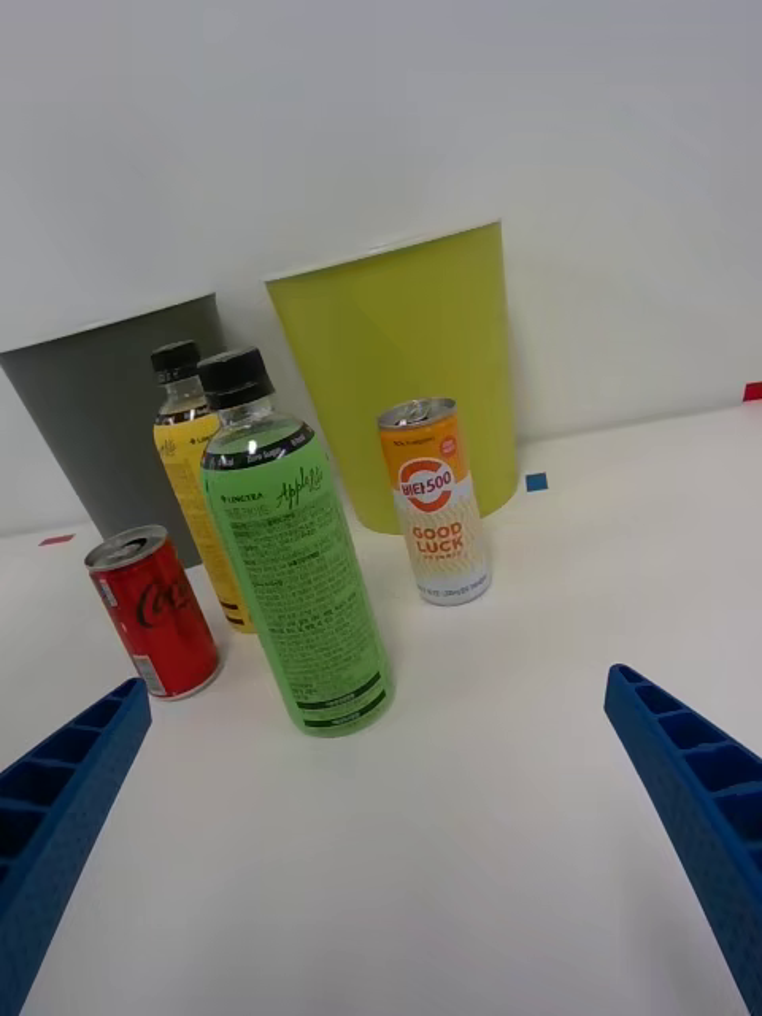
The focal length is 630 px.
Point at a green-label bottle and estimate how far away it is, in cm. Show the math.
Pixel: (299, 580)
Edges: (229, 560), (346, 525)
Apparent size = √((346 − 229)² + (560 − 525)²) = 122 px
Physical size ≈ 5.9 cm
Depth = focal length × physical size ÷ apparent size = 630 × 5.9 ÷ 122 = 30.5 cm
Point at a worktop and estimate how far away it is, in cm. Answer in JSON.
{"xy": [475, 858], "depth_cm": 26.0}
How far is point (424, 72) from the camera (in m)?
0.521
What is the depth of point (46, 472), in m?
0.759
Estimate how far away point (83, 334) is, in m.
0.483
